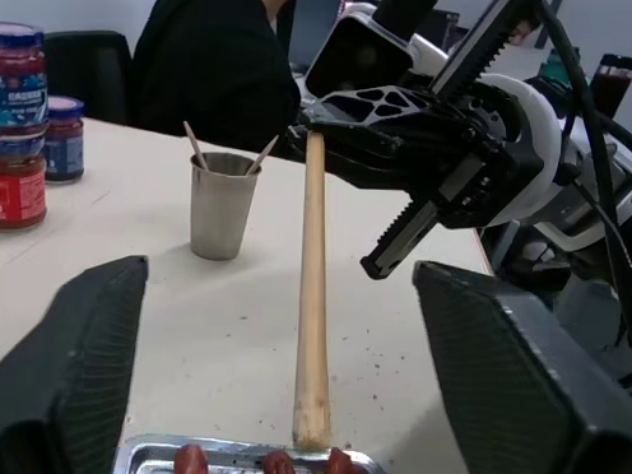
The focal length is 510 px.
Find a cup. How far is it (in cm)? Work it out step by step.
Pixel: (223, 204)
Edge pixels: (226, 153), (226, 259)
Apparent size = 259 - 153 = 106 px
Actual size ≈ 9.8 cm
Depth = focal length * actual size / apparent size = 510 * 9.8 / 106 = 47.2 cm
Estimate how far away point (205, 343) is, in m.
0.360
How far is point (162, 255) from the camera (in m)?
0.465
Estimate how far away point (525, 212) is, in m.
0.238
